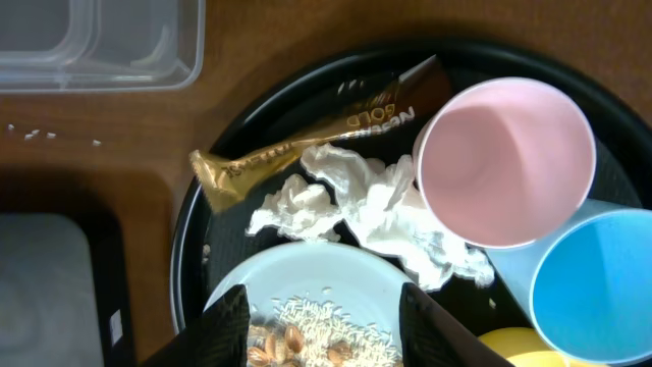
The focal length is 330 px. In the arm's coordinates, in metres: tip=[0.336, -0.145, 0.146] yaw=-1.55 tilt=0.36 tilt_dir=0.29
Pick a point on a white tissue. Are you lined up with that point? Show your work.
White tissue: at (357, 209)
Spot straight below the gripper: (343, 219)
Gap right in the image ≈ 0.009 m
Gap up in the image ≈ 0.007 m
Image right, in the arm's axes = (cos(yaw), sin(yaw)) = (cos(-1.55), sin(-1.55)) = (0.021, -1.000)
Image up, in the arm's axes = (-sin(yaw), cos(yaw)) = (1.000, 0.021)
Move = gap right × image right + gap up × image up = 0.009 × (0.021, -1.000) + 0.007 × (1.000, 0.021) = (0.007, -0.009) m
New position = tip + move = (0.336, -0.145) + (0.007, -0.009) = (0.343, -0.154) m
Length of the move = √(0.007² + (-0.009)²) = 0.011 m
Lined up (within 0.02 m)? 0.011 < 0.02, so yes
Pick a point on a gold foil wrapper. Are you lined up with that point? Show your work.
Gold foil wrapper: at (306, 143)
Spot straight below the gripper: (343, 219)
Gap right in the image ≈ -0.023 m
Gap up in the image ≈ 0.046 m
Image right, in the arm's axes = (cos(yaw), sin(yaw)) = (cos(-1.55), sin(-1.55)) = (0.021, -1.000)
Image up, in the arm's axes = (-sin(yaw), cos(yaw)) = (1.000, 0.021)
Move = gap right × image right + gap up × image up = -0.023 × (0.021, -1.000) + 0.046 × (1.000, 0.021) = (0.046, 0.024) m
New position = tip + move = (0.336, -0.145) + (0.046, 0.024) = (0.382, -0.121) m
Length of the move = √(0.046² + 0.024²) = 0.052 m
Lined up (within 0.02 m)? 0.052 ≥ 0.02, so no
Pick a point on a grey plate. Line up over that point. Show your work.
Grey plate: at (306, 280)
Spot straight below the gripper: (343, 219)
Gap right in the image ≈ -0.028 m
Gap up in the image ≈ -0.055 m
Image right, in the arm's axes = (cos(yaw), sin(yaw)) = (cos(-1.55), sin(-1.55)) = (0.021, -1.000)
Image up, in the arm's axes = (-sin(yaw), cos(yaw)) = (1.000, 0.021)
Move = gap right × image right + gap up × image up = -0.028 × (0.021, -1.000) + (-0.055) × (1.000, 0.021) = (-0.056, 0.027) m
New position = tip + move = (0.336, -0.145) + (-0.056, 0.027) = (0.280, -0.118) m
Length of the move = √((-0.056)² + 0.027²) = 0.062 m
Lined up already (within 0.02 m)? 0.062 ≥ 0.02, so no
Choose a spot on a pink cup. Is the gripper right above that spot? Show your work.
Pink cup: at (506, 163)
Spot straight below the gripper: (343, 219)
Gap right in the image ≈ 0.100 m
Gap up in the image ≈ 0.036 m
Image right, in the arm's axes = (cos(yaw), sin(yaw)) = (cos(-1.55), sin(-1.55)) = (0.021, -1.000)
Image up, in the arm's axes = (-sin(yaw), cos(yaw)) = (1.000, 0.021)
Move = gap right × image right + gap up × image up = 0.100 × (0.021, -1.000) + 0.036 × (1.000, 0.021) = (0.038, -0.099) m
New position = tip + move = (0.336, -0.145) + (0.038, -0.099) = (0.374, -0.244) m
Length of the move = √(0.038² + (-0.099)²) = 0.106 m
Lined up (within 0.02 m)? 0.106 ≥ 0.02, so no
